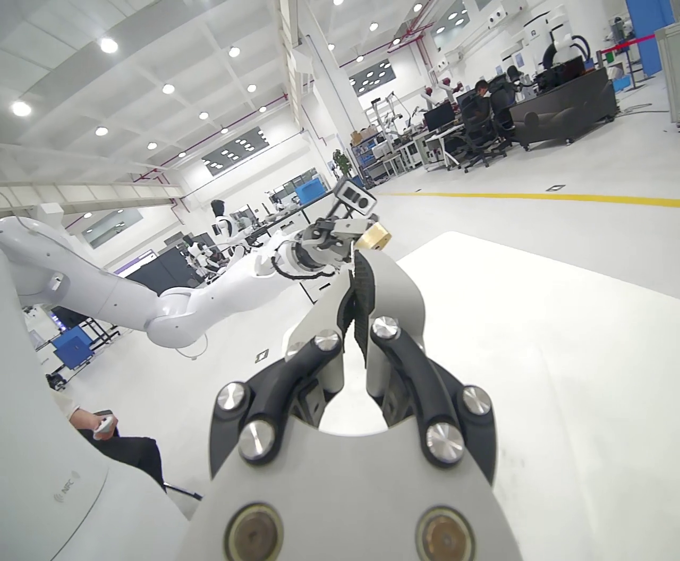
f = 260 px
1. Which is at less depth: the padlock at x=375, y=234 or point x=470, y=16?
That's the padlock at x=375, y=234.
